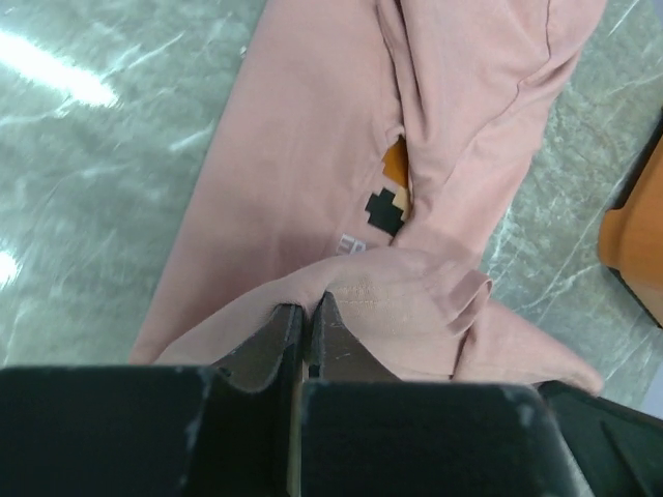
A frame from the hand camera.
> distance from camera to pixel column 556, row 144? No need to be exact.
37cm
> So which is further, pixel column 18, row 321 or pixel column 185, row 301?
pixel column 185, row 301
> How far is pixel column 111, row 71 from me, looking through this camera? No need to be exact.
19cm
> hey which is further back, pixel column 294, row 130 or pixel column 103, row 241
pixel column 294, row 130
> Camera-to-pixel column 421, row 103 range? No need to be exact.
25cm
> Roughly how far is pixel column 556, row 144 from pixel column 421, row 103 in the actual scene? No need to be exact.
20cm
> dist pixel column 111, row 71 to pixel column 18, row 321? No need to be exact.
13cm
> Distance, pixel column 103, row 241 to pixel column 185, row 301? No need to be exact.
6cm
